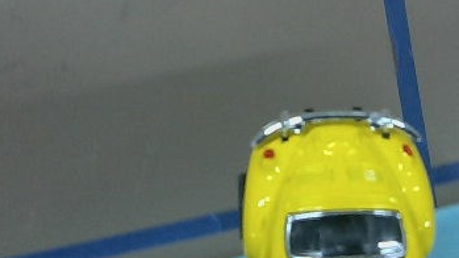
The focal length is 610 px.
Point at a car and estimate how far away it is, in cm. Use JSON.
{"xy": [336, 200], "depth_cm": 13.9}
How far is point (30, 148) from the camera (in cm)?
28.2
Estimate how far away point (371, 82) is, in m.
0.295
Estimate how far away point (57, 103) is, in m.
0.281
